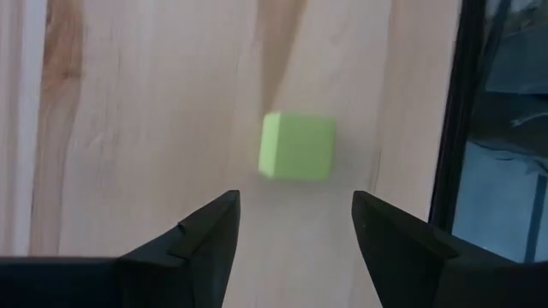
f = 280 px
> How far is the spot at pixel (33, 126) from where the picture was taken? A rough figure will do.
The depth is 5 in.
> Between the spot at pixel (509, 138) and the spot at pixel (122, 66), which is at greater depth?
I'd go with the spot at pixel (509, 138).
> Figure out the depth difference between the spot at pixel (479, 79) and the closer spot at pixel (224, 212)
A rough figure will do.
Around 4 in, I think.
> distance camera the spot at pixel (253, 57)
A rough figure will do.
About 6 in from the camera.
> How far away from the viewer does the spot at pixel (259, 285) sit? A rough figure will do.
It's 6 in away.
